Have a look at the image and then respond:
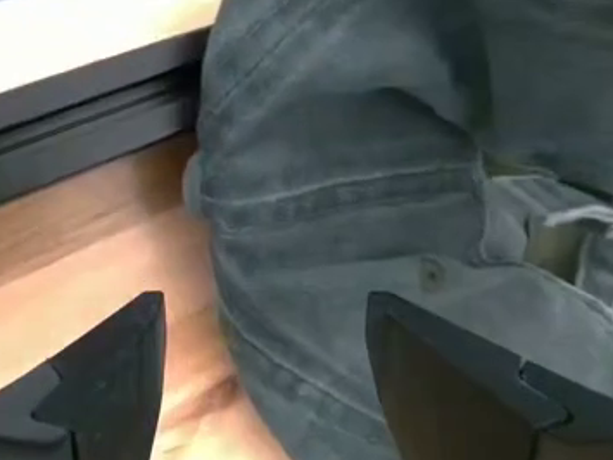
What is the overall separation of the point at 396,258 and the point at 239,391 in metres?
0.053

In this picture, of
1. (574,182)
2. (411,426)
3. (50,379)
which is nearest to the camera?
(50,379)

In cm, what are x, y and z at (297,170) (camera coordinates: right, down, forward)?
(-0.2, -1.3, 12.6)

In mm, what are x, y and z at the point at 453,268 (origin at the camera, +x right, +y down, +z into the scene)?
(39, 11, 162)

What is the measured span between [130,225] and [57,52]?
4.2cm

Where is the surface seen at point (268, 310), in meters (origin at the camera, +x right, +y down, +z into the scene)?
(-0.009, 0.018, 0.126)

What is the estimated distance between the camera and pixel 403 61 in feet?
0.418

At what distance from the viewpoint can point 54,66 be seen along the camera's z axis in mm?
105

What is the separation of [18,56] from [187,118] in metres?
0.038

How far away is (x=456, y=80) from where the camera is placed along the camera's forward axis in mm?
138

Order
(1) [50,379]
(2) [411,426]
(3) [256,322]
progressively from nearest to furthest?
1. (1) [50,379]
2. (2) [411,426]
3. (3) [256,322]

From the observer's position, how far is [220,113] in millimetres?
111

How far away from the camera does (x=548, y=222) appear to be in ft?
0.539

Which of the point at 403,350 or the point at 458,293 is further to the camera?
the point at 458,293

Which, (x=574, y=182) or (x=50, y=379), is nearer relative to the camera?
(x=50, y=379)

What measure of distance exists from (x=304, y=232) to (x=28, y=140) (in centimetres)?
6.4

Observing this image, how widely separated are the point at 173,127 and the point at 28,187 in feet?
0.112

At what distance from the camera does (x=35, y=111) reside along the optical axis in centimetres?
10.2

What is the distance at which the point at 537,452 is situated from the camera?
62 mm

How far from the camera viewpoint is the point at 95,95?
0.357 feet

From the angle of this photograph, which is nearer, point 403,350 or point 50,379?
point 50,379

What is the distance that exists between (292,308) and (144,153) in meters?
0.051

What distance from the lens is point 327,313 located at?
0.135m
